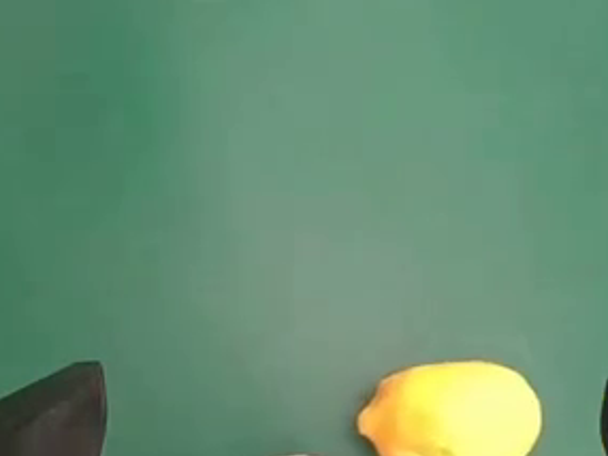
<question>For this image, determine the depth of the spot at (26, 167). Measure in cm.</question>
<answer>32.5cm</answer>
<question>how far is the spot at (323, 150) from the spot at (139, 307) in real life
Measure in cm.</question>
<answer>11.3cm</answer>
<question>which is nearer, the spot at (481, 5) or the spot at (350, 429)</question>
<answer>The spot at (350, 429)</answer>
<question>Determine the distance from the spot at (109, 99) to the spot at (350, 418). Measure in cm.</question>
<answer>18.9cm</answer>
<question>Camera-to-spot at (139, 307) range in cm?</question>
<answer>30.6cm</answer>
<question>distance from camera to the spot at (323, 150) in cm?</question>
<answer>33.3cm</answer>
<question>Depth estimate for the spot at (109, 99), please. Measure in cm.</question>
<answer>33.8cm</answer>
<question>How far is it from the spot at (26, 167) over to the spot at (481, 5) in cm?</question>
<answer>23.8cm</answer>
